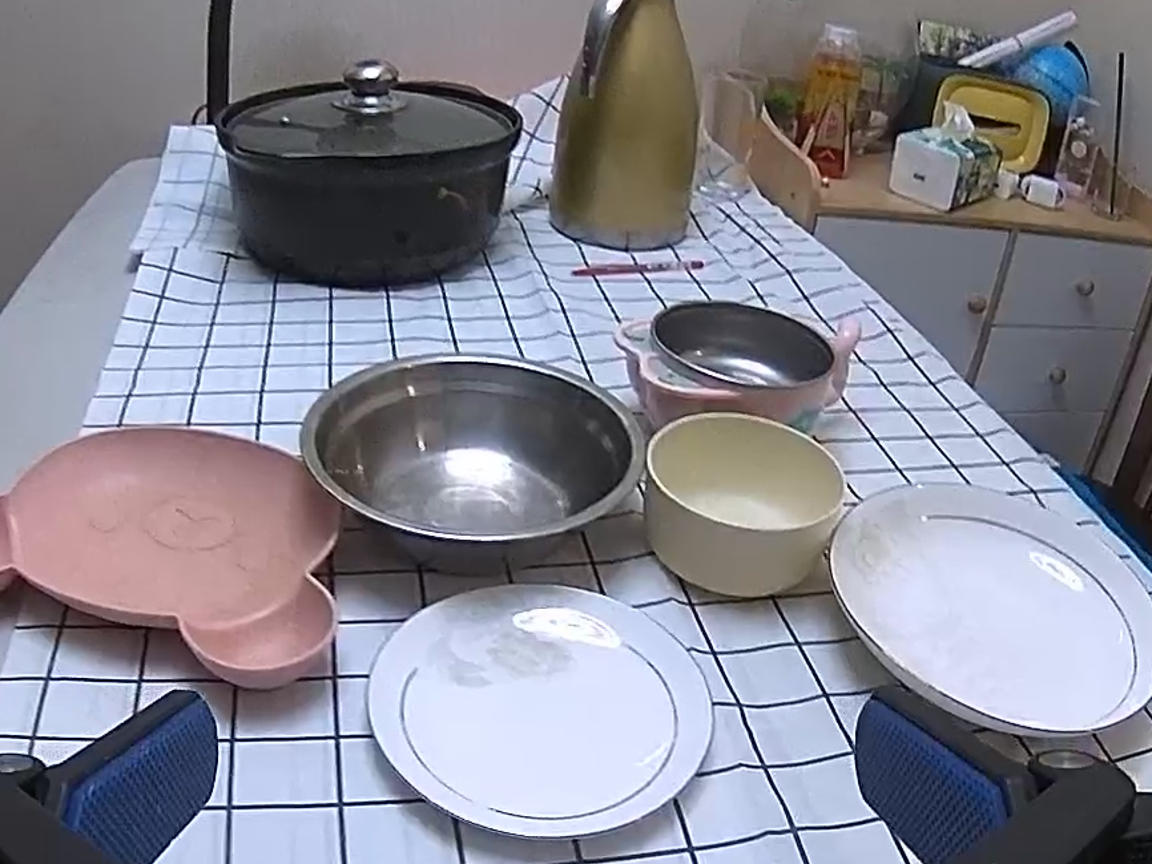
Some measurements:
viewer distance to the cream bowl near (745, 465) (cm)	57
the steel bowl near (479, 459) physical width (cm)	18
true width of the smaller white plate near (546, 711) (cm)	15
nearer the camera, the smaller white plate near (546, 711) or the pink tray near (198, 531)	smaller white plate
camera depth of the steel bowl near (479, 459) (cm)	60
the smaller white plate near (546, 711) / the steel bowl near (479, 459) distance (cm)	20
